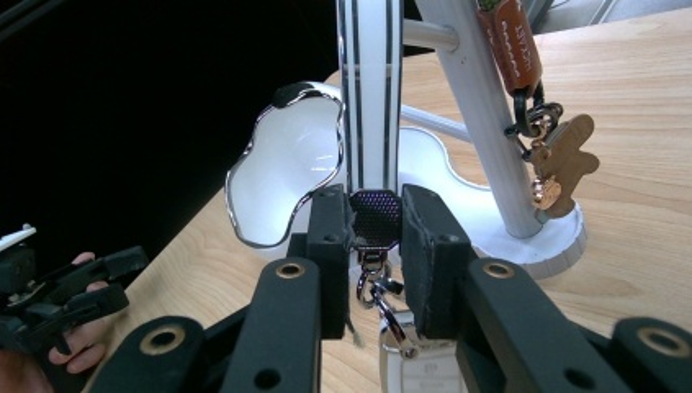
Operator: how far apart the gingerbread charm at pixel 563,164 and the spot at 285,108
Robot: approx 16 cm
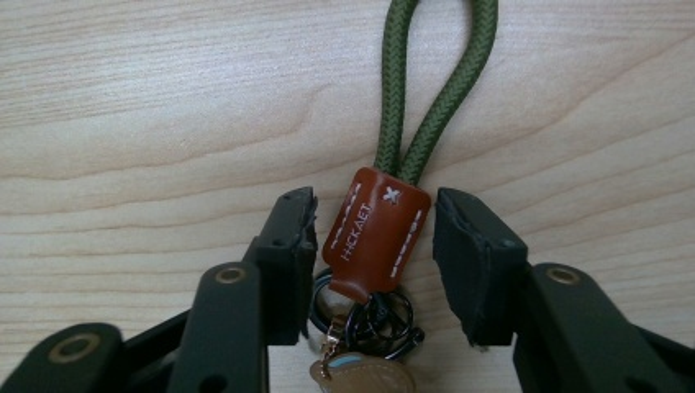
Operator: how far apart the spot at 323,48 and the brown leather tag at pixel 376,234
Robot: approx 6 cm
